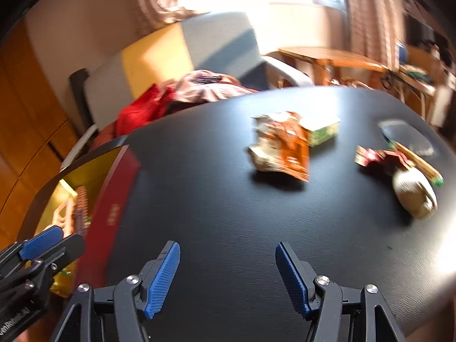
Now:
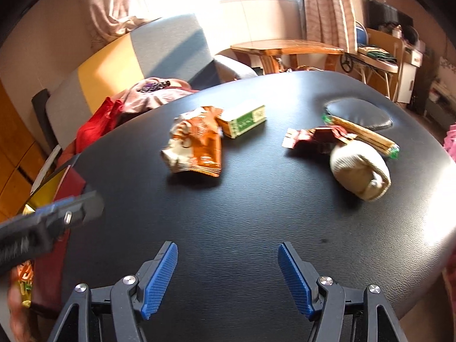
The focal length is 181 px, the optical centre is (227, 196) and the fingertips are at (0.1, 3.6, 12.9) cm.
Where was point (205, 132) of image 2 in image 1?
[294, 137]
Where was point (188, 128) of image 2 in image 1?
[278, 130]
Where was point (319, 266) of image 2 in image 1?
[378, 269]
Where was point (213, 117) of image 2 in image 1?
[297, 123]
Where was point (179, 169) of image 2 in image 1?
[266, 168]
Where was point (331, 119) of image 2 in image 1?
[394, 145]
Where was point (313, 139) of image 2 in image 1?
[382, 161]
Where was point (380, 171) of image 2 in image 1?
[430, 196]
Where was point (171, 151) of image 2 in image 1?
[260, 150]
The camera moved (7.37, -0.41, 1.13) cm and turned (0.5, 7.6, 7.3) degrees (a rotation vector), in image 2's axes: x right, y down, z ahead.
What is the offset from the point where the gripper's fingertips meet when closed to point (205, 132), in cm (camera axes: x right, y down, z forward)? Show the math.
Match in image 1: (294, 137)
Lens distortion: too large to triangulate
Estimated depth ≈ 21.0 cm
Right of the camera ≈ -2.6 cm
Down from the camera ≈ -7.7 cm
Offset = (right, down, depth) - fingertips = (-2.6, -7.7, 21.0) - (0.1, 3.6, 12.9) = (-2.7, -11.3, 8.1) cm
Between the fingers? no
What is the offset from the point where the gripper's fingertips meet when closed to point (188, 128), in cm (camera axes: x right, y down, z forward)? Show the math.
Match in image 1: (278, 130)
Lens distortion: too large to triangulate
Estimated depth ≈ 20.7 cm
Right of the camera ≈ -4.7 cm
Down from the camera ≈ -8.3 cm
Offset = (right, down, depth) - fingertips = (-4.7, -8.3, 20.7) - (0.1, 3.6, 12.9) = (-4.8, -11.9, 7.8) cm
Between the fingers? no
